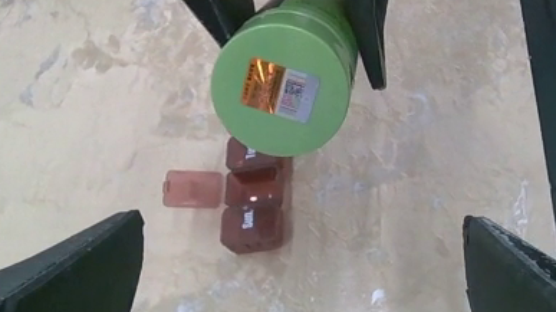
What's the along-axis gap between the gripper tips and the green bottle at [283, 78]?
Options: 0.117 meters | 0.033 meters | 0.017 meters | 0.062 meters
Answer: 0.062 meters
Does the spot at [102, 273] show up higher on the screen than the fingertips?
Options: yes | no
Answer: no
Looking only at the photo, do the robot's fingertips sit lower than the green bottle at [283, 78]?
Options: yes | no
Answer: yes
